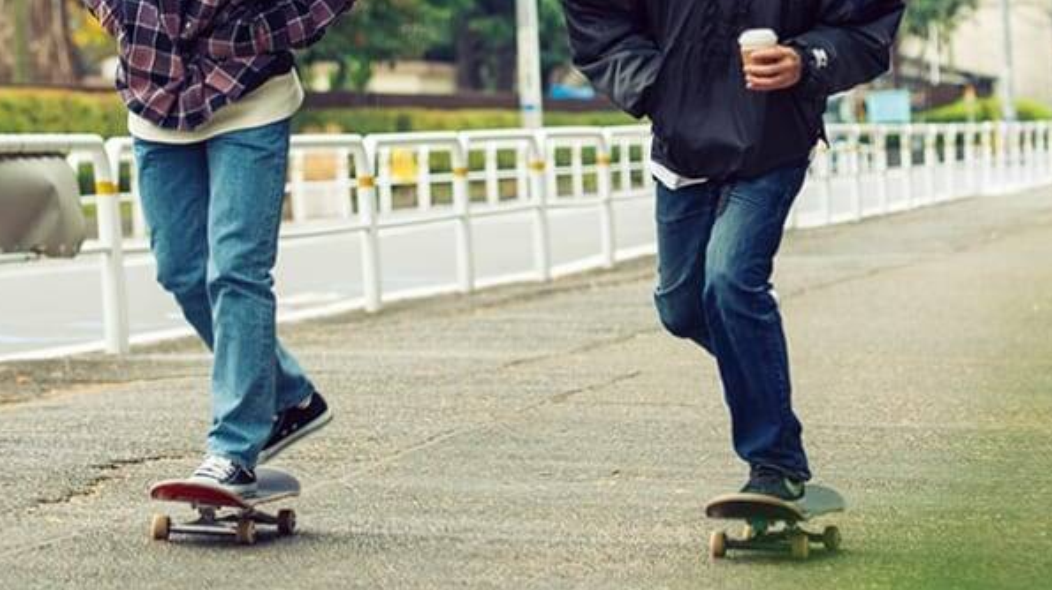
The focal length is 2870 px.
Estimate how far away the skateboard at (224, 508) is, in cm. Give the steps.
Edge pixels: (151, 523), (295, 510)
Physical size ~ 33.6 cm
Apparent size = sqrt((295 - 151)**2 + (523 - 510)**2) = 145 px
Distance from the camera = focal length * physical size / apparent size = 2870 * 33.6 / 145 = 665.0 cm
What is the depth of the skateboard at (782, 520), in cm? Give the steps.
Edge pixels: (705, 515), (844, 507)
Physical size ~ 31.2 cm
Apparent size = sqrt((844 - 705)**2 + (515 - 507)**2) = 139 px
Distance from the camera = focal length * physical size / apparent size = 2870 * 31.2 / 139 = 644.2 cm
